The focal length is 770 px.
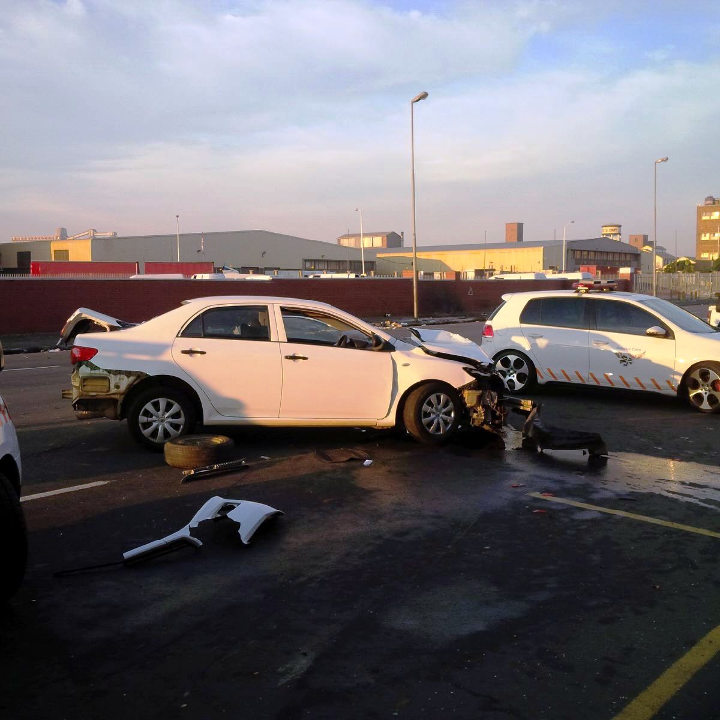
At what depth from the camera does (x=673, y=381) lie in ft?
36.0

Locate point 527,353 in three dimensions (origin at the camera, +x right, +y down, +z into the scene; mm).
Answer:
(2622, -99, 12039)

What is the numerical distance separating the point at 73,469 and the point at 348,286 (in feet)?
98.4

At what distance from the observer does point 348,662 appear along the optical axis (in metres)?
3.78

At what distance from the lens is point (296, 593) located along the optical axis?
4621mm

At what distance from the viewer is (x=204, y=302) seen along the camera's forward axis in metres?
8.37

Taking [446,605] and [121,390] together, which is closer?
[446,605]

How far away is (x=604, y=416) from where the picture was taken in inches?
418

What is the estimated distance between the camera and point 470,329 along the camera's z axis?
30156 mm

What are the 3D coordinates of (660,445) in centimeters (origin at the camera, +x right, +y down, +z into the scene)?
(344, 98, 880)

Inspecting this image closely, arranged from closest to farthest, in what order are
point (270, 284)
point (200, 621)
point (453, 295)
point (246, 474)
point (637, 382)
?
point (200, 621)
point (246, 474)
point (637, 382)
point (270, 284)
point (453, 295)

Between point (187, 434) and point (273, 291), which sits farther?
point (273, 291)

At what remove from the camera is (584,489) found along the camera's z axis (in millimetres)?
6910

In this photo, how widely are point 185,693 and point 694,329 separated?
386 inches

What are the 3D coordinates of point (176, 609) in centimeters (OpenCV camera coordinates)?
(-105, 143, 439)

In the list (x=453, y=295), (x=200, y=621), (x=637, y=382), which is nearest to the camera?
(x=200, y=621)

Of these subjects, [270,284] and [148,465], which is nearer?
[148,465]

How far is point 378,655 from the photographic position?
3850 millimetres

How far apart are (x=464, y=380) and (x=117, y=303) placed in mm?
23252

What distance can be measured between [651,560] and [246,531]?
2.79m

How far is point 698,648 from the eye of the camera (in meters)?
3.93

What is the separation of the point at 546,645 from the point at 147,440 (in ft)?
17.1

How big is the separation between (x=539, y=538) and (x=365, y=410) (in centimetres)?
308
